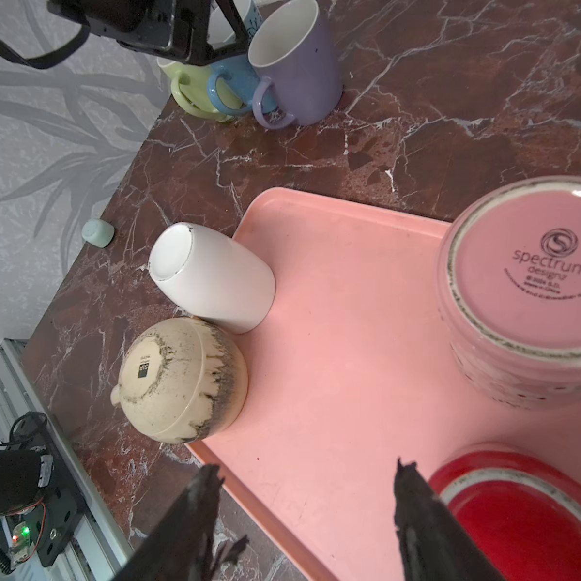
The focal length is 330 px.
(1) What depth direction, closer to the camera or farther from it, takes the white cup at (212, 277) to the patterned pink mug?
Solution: closer
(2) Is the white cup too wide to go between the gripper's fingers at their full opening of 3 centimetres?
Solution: yes
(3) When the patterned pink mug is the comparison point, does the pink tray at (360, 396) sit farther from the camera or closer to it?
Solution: farther
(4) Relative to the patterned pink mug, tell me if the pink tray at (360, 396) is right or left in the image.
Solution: left
